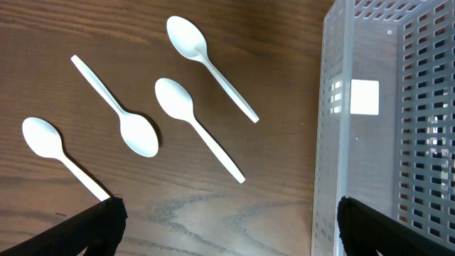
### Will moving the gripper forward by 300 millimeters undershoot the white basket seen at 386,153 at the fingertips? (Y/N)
N

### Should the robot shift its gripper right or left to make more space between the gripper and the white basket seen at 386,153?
left

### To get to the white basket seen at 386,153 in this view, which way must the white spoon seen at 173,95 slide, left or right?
right

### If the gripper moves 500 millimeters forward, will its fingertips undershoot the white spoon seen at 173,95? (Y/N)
N

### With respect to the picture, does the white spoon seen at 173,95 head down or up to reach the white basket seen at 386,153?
down

